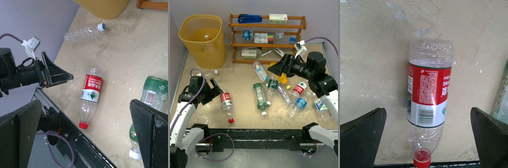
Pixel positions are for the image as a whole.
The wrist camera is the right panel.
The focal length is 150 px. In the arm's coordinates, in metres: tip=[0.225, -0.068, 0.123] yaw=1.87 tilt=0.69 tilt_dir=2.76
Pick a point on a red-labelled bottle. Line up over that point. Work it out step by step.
Red-labelled bottle: at (429, 94)
Spot straight below the gripper: (397, 80)
Gap right in the picture ≈ 0.027 m
Gap up in the picture ≈ -0.007 m
Picture right, in the arm's axes = (cos(yaw), sin(yaw)) = (cos(1.87), sin(1.87)) = (-0.295, 0.956)
Picture up, in the arm's axes = (-sin(yaw), cos(yaw)) = (-0.956, -0.295)
Move = gap right × picture right + gap up × picture up = 0.027 × (-0.295, 0.956) + (-0.007) × (-0.956, -0.295) = (-0.001, 0.028) m
Goal = tip + move = (0.225, -0.068) + (-0.001, 0.028) = (0.224, -0.040) m
Length of the move = √((-0.001)² + 0.028²) = 0.028 m
Lined up already (within 0.02 m)? 0.028 ≥ 0.02, so no
